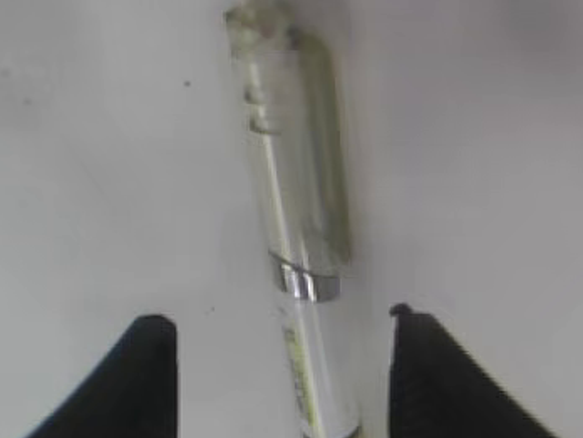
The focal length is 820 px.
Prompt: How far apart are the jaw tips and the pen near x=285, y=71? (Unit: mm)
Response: 47 millimetres

